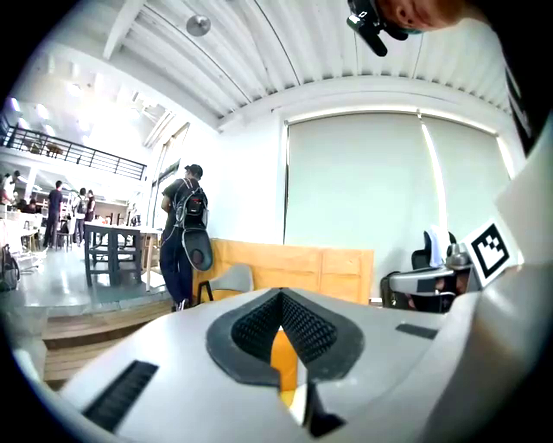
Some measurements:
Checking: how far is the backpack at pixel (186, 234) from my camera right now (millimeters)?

1129 millimetres

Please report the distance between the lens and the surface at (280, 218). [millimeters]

1344 millimetres

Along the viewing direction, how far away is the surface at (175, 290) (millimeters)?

1043 millimetres

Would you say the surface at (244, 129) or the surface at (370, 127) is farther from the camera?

The surface at (244, 129)

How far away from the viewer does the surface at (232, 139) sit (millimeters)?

1634 millimetres

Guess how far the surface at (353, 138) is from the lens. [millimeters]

1144 millimetres

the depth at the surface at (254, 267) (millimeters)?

1210 millimetres

